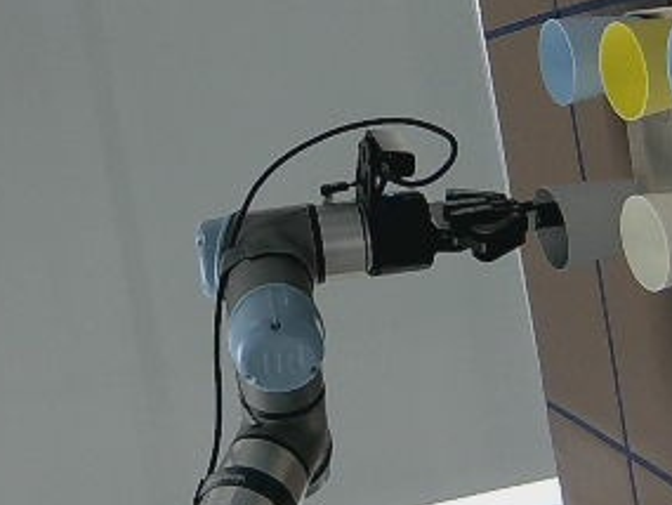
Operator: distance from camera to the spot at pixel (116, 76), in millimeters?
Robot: approx. 2180 millimeters
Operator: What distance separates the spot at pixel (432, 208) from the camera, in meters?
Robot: approx. 1.00 meters
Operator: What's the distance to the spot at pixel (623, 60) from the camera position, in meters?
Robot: approx. 0.86 meters
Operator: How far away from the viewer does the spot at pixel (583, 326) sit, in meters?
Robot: approx. 1.29 meters
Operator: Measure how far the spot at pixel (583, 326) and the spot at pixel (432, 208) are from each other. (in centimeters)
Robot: approx. 37 centimeters
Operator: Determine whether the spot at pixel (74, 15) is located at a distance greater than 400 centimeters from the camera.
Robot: no
